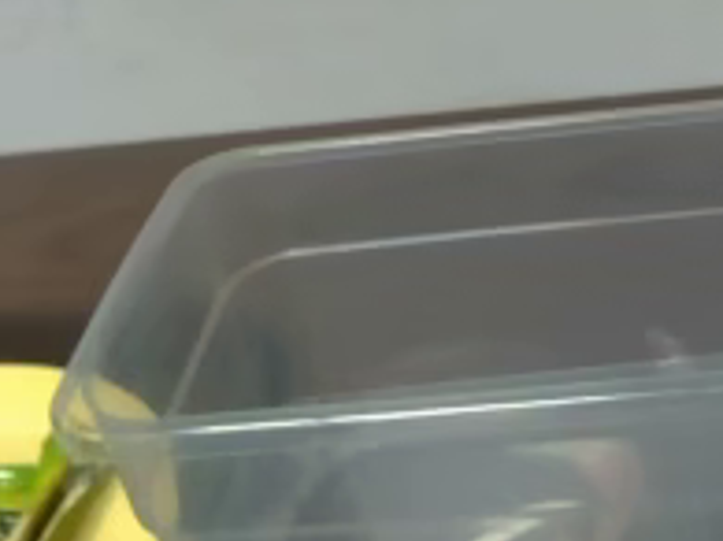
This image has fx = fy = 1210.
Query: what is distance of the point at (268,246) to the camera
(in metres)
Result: 0.345 metres
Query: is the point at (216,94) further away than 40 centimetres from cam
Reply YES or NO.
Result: YES
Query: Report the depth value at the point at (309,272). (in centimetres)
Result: 35.4 centimetres
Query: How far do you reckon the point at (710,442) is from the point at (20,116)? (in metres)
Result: 0.505 metres
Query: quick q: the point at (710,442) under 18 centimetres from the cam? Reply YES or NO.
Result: NO
